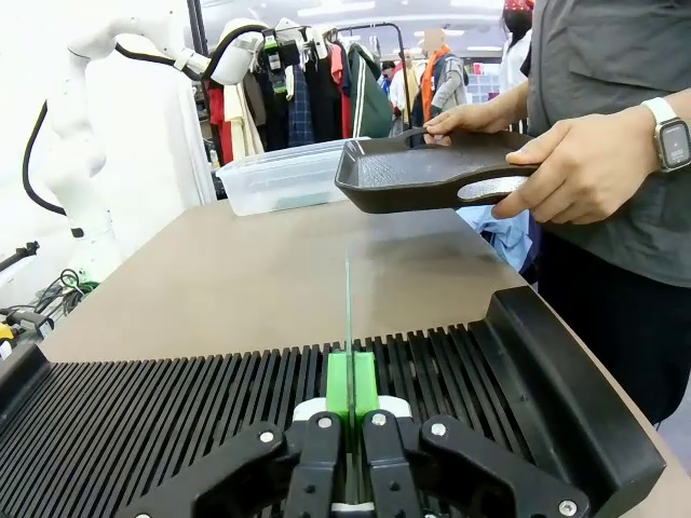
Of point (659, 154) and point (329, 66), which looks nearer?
point (659, 154)

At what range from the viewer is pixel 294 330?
345 mm

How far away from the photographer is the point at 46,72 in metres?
0.651

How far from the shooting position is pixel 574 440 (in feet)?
0.503

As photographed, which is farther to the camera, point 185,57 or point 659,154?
point 185,57

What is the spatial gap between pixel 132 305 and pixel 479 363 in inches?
16.39

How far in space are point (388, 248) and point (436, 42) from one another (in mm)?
3107

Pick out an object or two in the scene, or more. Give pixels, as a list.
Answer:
- tray [432, 174]

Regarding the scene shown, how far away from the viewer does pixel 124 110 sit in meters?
1.666

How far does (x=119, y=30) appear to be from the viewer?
2.296ft

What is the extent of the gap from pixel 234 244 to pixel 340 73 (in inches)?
56.14

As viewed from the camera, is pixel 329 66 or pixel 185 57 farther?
pixel 329 66

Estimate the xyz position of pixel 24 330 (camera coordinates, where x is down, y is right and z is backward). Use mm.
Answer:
(151, -765, -692)

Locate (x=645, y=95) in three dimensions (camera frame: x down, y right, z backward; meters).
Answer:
(-0.166, 0.290, -0.271)

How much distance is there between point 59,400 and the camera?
0.248 metres

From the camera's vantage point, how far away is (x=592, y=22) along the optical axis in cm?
29.9

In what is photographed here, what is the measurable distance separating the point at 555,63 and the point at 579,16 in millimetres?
70

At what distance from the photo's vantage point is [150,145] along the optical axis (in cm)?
175.1
